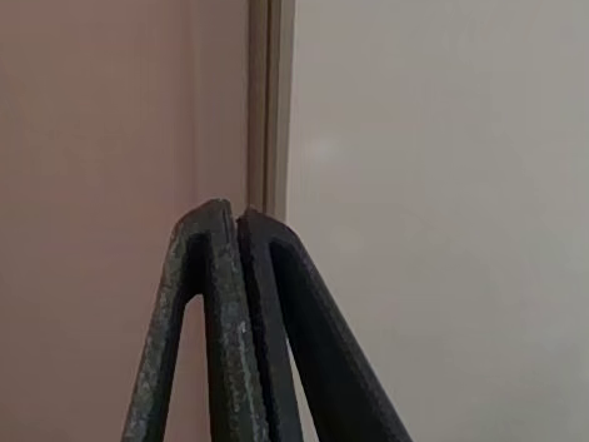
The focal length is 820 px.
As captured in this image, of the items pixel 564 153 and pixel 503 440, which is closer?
pixel 564 153

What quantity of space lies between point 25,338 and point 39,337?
1.1 centimetres

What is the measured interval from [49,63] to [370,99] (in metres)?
0.202

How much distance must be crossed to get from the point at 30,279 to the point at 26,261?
0.018 meters

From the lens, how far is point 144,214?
580 millimetres

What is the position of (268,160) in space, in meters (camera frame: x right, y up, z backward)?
(-0.018, 0.037, -0.510)

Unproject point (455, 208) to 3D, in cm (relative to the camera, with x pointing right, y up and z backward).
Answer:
(9.5, 0.7, -52.0)

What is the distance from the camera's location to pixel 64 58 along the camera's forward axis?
0.505 m

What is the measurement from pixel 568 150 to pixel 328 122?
0.143m

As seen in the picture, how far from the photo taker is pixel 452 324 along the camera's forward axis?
577mm

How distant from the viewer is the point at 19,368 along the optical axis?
66.0cm

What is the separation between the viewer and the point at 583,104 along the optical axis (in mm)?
490

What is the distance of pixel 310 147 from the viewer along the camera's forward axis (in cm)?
48.3

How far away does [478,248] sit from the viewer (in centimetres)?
54.0

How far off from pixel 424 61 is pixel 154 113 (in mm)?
177

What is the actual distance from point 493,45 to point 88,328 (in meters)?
0.371

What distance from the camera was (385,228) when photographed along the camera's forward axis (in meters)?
0.522

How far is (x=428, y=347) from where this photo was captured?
586 mm

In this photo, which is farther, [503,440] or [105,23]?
[503,440]

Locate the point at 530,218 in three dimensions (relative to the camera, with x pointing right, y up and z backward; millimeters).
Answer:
(142, 1, -533)
